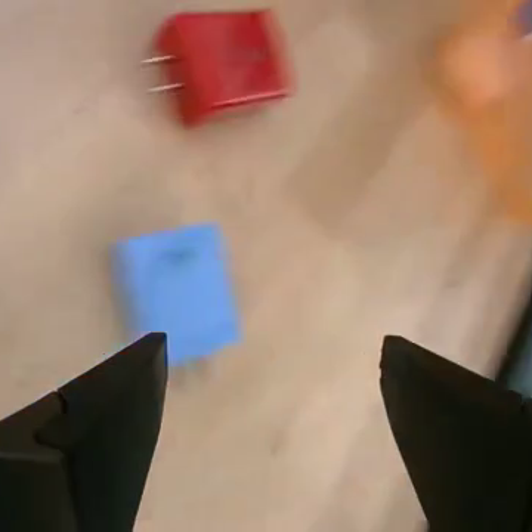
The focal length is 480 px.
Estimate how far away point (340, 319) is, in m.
0.308
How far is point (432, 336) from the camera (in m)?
0.364
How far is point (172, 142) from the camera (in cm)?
24.7
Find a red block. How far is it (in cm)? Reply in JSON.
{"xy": [223, 62], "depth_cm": 23.4}
